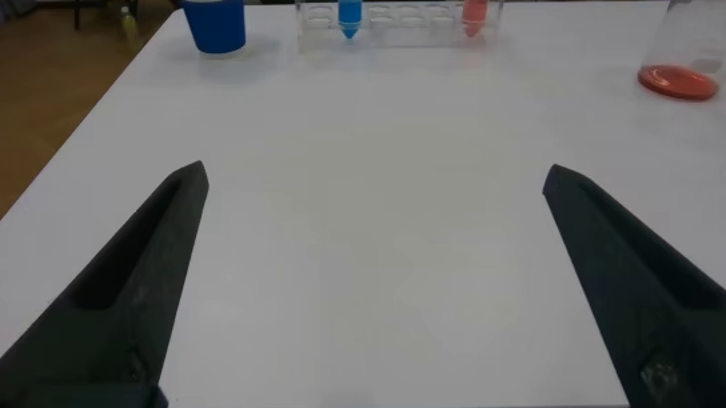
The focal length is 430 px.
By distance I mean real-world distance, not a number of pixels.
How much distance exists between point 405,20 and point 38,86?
6.804 feet

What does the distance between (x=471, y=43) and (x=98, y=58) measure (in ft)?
7.21

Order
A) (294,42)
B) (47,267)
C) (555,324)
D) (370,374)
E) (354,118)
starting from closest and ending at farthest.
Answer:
(370,374) < (555,324) < (47,267) < (354,118) < (294,42)

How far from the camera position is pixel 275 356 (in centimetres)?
23.0

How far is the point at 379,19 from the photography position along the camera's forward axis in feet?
1.77

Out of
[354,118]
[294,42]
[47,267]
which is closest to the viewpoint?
[47,267]

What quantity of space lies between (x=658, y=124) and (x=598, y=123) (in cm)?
5.6

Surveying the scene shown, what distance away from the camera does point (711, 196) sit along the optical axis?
1.096ft

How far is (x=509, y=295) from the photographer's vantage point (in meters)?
0.26

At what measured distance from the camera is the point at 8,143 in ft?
5.12

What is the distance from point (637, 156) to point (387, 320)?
0.27 metres

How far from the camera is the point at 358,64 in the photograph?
0.49 m

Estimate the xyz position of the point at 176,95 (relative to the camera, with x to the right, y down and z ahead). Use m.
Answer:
(-0.192, -0.112, 0.432)

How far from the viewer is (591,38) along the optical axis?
0.55 meters

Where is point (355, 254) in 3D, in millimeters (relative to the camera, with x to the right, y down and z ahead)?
(-5, 33, 284)

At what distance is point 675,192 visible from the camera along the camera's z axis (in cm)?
33.7

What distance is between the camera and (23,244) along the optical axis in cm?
28.3

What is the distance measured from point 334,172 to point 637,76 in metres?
0.36

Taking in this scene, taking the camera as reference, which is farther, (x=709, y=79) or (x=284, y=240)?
(x=709, y=79)

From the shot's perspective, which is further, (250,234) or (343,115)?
(343,115)

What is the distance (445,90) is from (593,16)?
1.065 feet

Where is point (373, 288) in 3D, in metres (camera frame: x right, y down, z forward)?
(0.006, 0.051, 0.264)

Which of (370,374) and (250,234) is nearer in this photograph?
(370,374)
